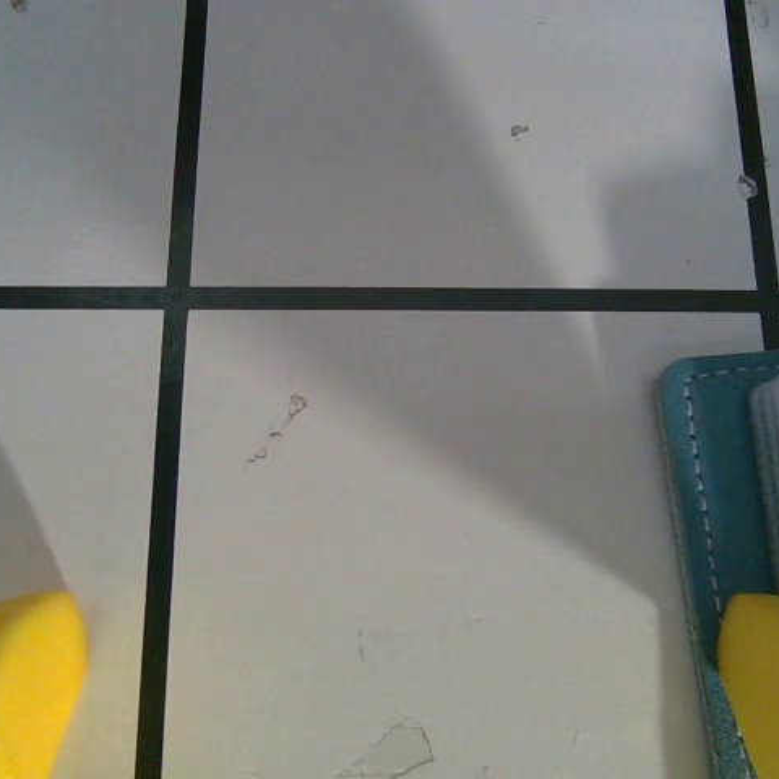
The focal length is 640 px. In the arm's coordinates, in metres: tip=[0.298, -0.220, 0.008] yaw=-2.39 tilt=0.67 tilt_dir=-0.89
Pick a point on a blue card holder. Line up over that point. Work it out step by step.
Blue card holder: pixel (703, 390)
Spot straight below the gripper: (399, 623)
Offset right in the picture ≈ 0.049 m
Offset up in the picture ≈ 0.035 m
Picture right, in the arm's axes = (cos(yaw), sin(yaw)) = (cos(-2.39), sin(-2.39)) = (-0.731, -0.683)
Picture up, in the arm's axes = (-sin(yaw), cos(yaw)) = (0.683, -0.731)
Move = offset right × picture right + offset up × picture up = 0.049 × (-0.731, -0.683) + 0.035 × (0.683, -0.731) = (-0.012, -0.059) m
Goal = tip + move = (0.298, -0.220) + (-0.012, -0.059) = (0.286, -0.279) m
Distance to move = √((-0.012)² + (-0.059)²) = 0.060 m
Already lined up (within 0.02 m)? 0.060 ≥ 0.02, so no
